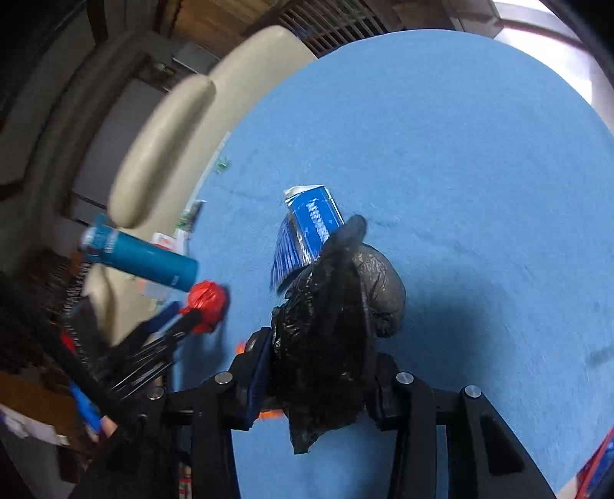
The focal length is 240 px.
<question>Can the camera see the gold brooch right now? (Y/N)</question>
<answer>N</answer>
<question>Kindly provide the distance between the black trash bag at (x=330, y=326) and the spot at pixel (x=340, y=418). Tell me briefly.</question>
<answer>Roughly 0.044 m.</answer>
